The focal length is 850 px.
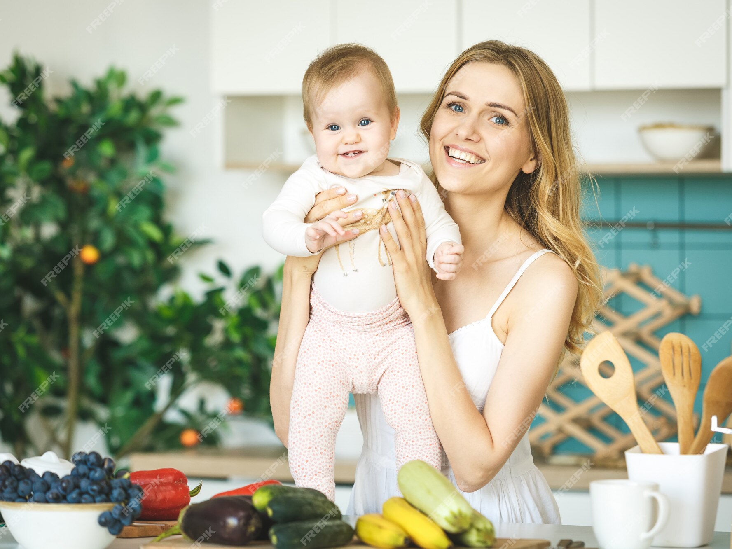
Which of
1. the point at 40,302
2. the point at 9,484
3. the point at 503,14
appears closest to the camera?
the point at 9,484

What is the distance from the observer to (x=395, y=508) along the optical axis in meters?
0.96

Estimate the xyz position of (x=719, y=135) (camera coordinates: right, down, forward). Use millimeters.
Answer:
(1087, -428, 2608)

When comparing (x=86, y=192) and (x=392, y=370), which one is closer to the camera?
(x=392, y=370)

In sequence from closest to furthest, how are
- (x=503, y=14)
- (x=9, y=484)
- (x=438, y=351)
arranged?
(x=9, y=484), (x=438, y=351), (x=503, y=14)

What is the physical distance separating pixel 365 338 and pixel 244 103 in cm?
166

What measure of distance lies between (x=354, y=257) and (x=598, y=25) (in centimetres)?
153

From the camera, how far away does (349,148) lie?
4.10 feet

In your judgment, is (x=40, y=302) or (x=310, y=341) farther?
(x=40, y=302)

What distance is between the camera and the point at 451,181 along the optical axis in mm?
1330

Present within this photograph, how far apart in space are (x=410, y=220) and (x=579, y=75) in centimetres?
140

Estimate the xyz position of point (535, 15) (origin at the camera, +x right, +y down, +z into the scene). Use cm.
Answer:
(49, -76, 248)

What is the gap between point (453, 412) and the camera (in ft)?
4.03

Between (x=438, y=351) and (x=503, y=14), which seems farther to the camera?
(x=503, y=14)

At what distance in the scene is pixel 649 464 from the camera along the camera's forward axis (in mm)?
1043

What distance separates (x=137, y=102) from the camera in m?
2.88

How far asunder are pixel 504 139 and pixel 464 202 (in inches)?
5.5

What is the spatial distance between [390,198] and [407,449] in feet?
1.24

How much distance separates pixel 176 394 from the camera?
2.82 meters

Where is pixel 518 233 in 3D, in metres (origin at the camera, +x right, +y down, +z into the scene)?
(0.27, -0.07, 1.47)

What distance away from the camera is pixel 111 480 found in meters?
0.97

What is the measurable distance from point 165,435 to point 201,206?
0.79 m

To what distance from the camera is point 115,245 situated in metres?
2.88
